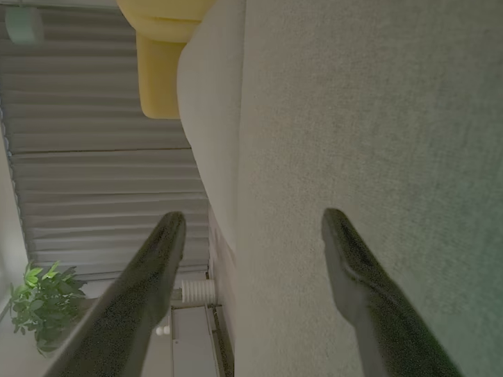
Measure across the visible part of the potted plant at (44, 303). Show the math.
Actual size ~ 78.3 cm
Opposite edges: (21, 333), (73, 267)
Apparent size = sqrt((73 - 21)**2 + (333 - 267)**2) = 84 px
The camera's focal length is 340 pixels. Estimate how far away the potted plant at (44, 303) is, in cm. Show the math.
Depth = focal length * actual size / apparent size = 340 * 78.3 / 84 = 316.9 cm
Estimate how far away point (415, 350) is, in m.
0.06
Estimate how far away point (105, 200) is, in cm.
376.4
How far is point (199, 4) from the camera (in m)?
1.05
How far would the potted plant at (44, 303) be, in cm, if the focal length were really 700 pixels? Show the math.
Depth = focal length * actual size / apparent size = 700 * 78.3 / 84 = 652.5 cm
